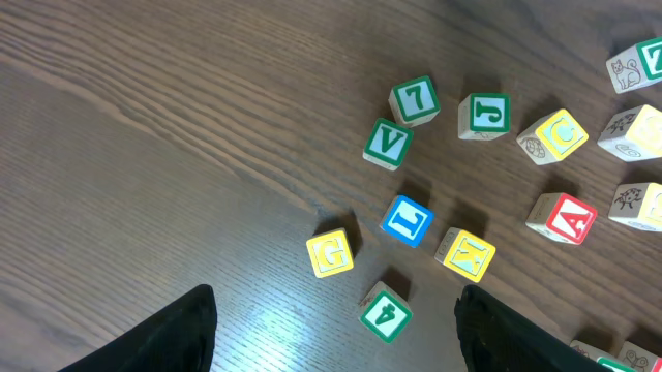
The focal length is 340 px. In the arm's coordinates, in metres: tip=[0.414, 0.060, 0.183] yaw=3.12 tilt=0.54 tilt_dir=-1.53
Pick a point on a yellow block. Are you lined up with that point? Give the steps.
Yellow block: at (329, 252)
Where the gripper would land: (339, 249)
Gap right in the image ≈ -0.007 m
Gap up in the image ≈ -0.003 m
Image right, in the arm's axes = (cos(yaw), sin(yaw)) = (cos(3.12), sin(3.12)) = (-1.000, 0.022)
Image up, in the arm's axes = (-sin(yaw), cos(yaw)) = (-0.022, -1.000)
Move = gap right × image right + gap up × image up = -0.007 × (-1.000, 0.022) + (-0.003) × (-0.022, -1.000) = (0.007, 0.003) m
New position = tip + move = (0.414, 0.060) + (0.007, 0.003) = (0.421, 0.063) m
Length of the move = √(0.007² + 0.003²) = 0.008 m
Lined up (within 0.02 m)? 0.008 < 0.02, so yes
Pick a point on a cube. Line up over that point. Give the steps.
Cube: at (412, 98)
Where the gripper would land: (339, 249)
Gap right in the image ≈ 0.056 m
Gap up in the image ≈ 0.115 m
Image right, in the arm's axes = (cos(yaw), sin(yaw)) = (cos(3.12), sin(3.12)) = (-1.000, 0.022)
Image up, in the arm's axes = (-sin(yaw), cos(yaw)) = (-0.022, -1.000)
Move = gap right × image right + gap up × image up = 0.056 × (-1.000, 0.022) + 0.115 × (-0.022, -1.000) = (-0.059, -0.114) m
New position = tip + move = (0.414, 0.060) + (-0.059, -0.114) = (0.355, -0.054) m
Length of the move = √((-0.059)² + (-0.114)²) = 0.128 m
Lined up to begin with (within 0.02 m)? 0.128 ≥ 0.02, so no
